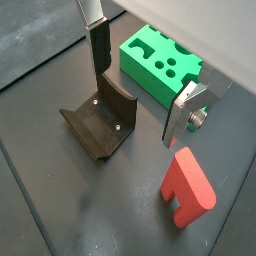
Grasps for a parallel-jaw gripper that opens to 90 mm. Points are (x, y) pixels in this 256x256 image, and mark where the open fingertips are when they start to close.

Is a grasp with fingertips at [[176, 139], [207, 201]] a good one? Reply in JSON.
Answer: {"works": false, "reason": "finger_hits_object"}

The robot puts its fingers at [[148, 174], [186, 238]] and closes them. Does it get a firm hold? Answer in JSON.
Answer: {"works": false, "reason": "misses"}

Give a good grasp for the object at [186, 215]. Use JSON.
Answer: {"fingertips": [[170, 158], [206, 220]]}

